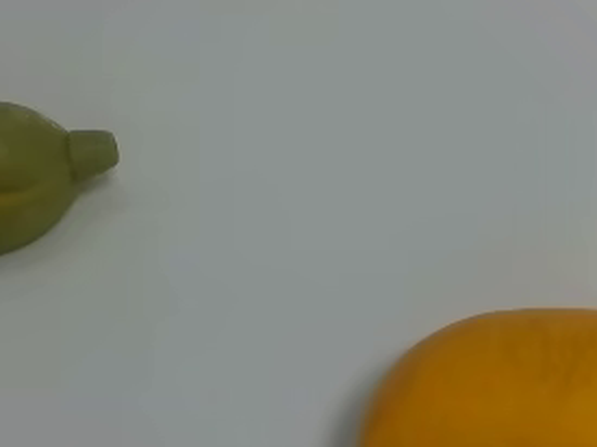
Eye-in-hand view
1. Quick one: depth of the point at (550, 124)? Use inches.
18.3 inches.
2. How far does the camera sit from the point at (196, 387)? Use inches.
16.5 inches.
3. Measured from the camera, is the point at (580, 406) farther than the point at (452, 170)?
No.
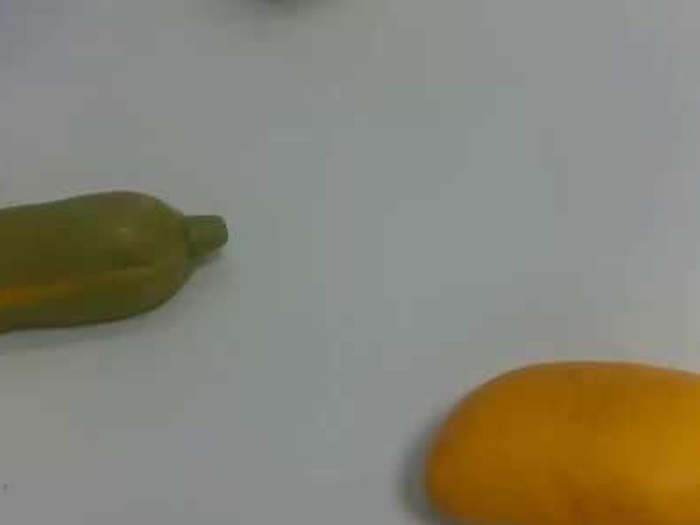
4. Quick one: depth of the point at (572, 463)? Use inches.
13.1 inches.
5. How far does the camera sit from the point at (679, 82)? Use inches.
19.8 inches.
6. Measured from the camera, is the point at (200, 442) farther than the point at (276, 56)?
No.
